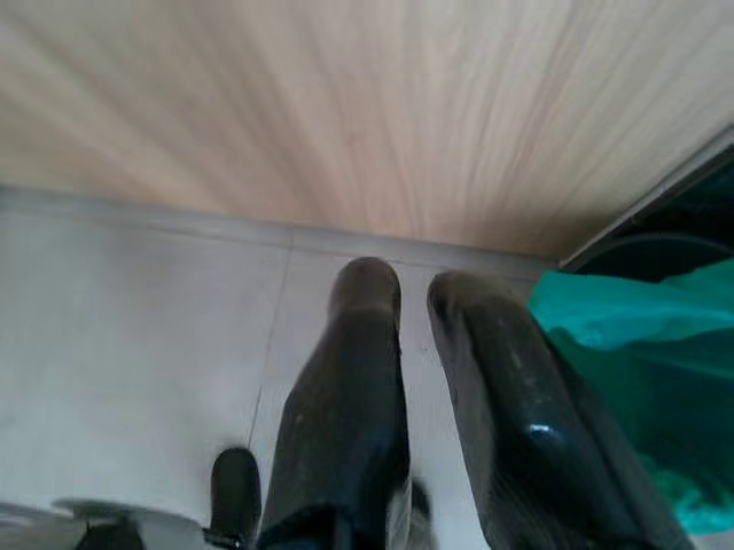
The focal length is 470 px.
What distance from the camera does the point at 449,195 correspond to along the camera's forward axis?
523mm

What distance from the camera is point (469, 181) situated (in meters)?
0.48

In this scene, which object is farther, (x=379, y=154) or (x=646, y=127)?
(x=379, y=154)

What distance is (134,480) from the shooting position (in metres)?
0.68

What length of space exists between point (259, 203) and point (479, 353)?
653 millimetres

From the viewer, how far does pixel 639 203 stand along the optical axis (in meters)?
0.43

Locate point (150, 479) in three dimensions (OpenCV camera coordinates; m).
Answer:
(-0.321, 0.318, 0.675)

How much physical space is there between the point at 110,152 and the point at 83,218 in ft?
1.02

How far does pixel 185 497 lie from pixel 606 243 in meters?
0.66

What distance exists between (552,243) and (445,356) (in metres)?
0.57

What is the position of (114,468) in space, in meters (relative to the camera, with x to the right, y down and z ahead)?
(-0.380, 0.305, 0.683)

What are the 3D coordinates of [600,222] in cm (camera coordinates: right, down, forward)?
(25.7, -4.6, 51.3)

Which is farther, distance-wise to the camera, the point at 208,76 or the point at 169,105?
the point at 169,105

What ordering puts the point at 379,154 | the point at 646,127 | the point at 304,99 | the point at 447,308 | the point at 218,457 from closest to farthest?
the point at 447,308
the point at 646,127
the point at 304,99
the point at 379,154
the point at 218,457

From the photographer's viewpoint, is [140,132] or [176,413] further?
[176,413]

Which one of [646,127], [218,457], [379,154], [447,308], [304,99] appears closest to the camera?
[447,308]

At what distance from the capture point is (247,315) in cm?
72.5

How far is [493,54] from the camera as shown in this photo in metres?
0.29

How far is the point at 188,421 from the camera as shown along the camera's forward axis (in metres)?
0.69

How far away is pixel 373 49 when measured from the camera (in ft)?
1.03

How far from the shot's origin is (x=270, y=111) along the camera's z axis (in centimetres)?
42.3

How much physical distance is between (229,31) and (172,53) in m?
0.07

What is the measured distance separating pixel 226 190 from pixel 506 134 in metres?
0.42
